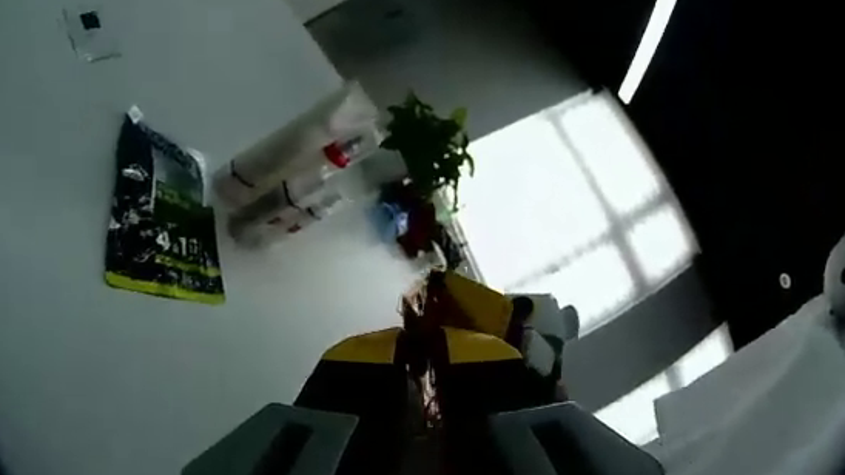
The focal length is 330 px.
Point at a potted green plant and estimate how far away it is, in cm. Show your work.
Position in the image: (430, 142)
Edge pixels: (417, 192), (437, 115)
Span in the image = √((437 − 417)² + (192 − 115)²) = 80 px
Physical span ≈ 26.9 cm
Distance = focal length × physical span ÷ span in the image = 330 × 26.9 ÷ 80 = 111.0 cm
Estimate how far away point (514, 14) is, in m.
2.817
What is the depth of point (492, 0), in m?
2.902
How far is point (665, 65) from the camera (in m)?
1.888
